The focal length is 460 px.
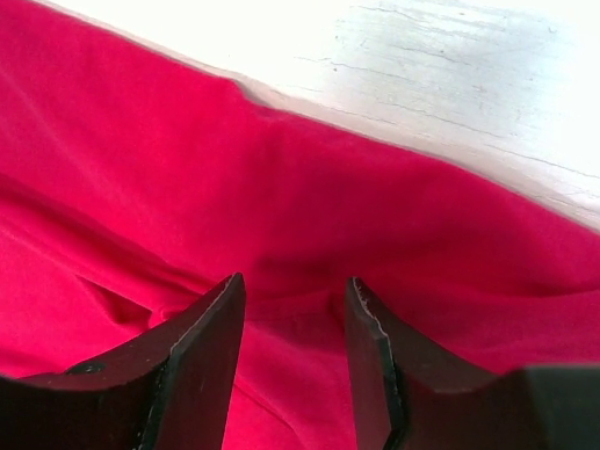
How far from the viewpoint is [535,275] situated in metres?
0.135

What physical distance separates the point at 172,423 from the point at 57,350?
20.5cm

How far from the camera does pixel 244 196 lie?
165 mm

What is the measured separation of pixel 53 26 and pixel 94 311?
12.6cm

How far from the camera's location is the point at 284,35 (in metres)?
0.149

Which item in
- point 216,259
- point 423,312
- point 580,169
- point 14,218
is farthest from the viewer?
point 14,218

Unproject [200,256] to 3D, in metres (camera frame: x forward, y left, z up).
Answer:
(0.179, 0.039, -0.013)

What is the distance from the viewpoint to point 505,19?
12.3 cm

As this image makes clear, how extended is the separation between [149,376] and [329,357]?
0.362 ft

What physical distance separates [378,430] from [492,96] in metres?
0.100

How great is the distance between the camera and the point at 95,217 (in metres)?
0.200

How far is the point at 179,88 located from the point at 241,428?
0.479ft

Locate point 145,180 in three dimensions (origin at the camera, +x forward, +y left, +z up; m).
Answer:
(0.183, 0.061, 0.018)

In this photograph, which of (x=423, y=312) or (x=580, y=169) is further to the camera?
(x=423, y=312)

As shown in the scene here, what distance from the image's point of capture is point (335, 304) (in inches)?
6.49

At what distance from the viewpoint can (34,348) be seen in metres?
0.252

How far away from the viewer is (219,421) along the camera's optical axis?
111 mm

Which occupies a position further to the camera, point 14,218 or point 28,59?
point 14,218

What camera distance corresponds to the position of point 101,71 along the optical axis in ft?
0.586

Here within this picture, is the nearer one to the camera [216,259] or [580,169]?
[580,169]

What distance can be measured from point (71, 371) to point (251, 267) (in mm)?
100

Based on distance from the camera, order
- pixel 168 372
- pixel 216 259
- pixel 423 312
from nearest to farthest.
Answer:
pixel 168 372
pixel 423 312
pixel 216 259

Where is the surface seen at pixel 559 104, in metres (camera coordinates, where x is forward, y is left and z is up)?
(0.124, -0.072, 0.033)
